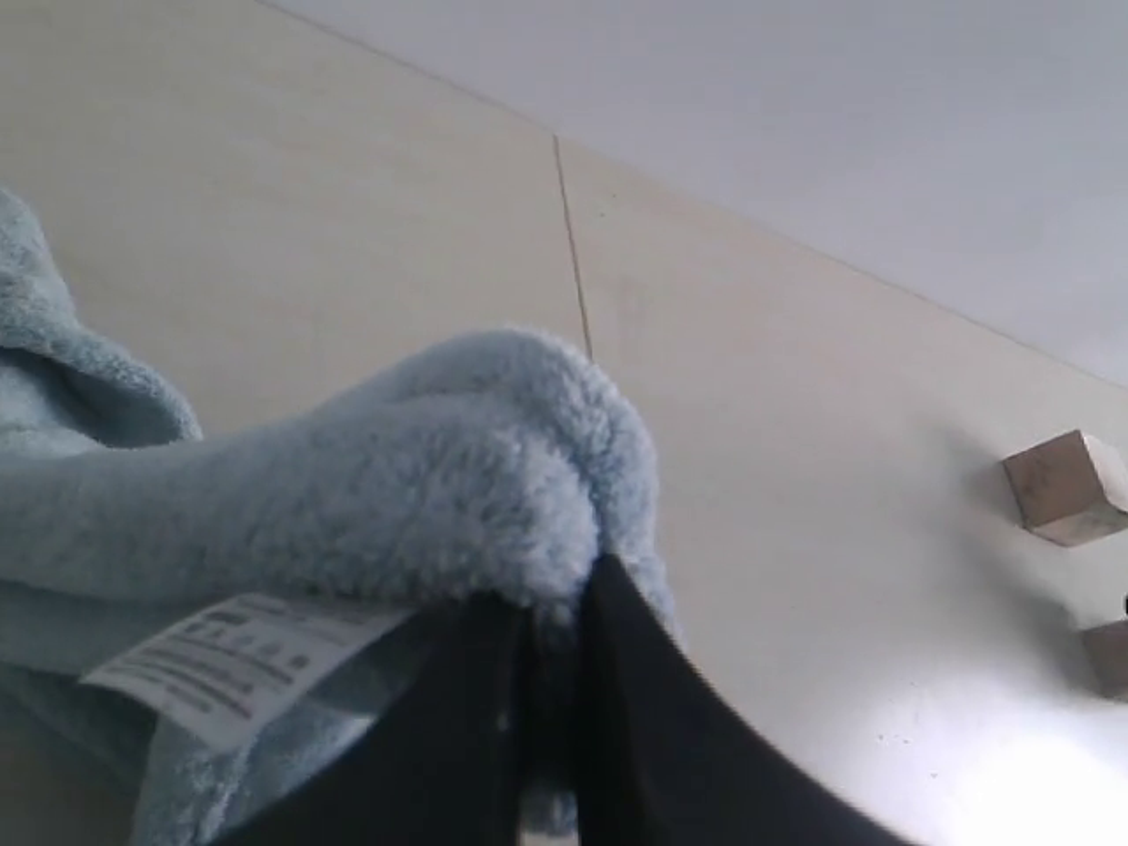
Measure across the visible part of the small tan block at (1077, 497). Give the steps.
True span ≈ 10.3 cm
Edges: (1056, 439), (1092, 540)
Span in pixels = √((1092 - 1056)² + (540 - 439)²) = 107 px
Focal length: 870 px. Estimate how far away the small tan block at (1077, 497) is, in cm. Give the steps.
Depth = focal length × true span / span in pixels = 870 × 10.3 / 107 = 83.7 cm
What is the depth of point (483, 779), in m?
0.07
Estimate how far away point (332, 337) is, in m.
0.47
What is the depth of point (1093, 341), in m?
1.09
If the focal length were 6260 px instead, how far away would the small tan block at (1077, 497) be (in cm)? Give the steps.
Depth = focal length × true span / span in pixels = 6260 × 10.3 / 107 = 602.6 cm
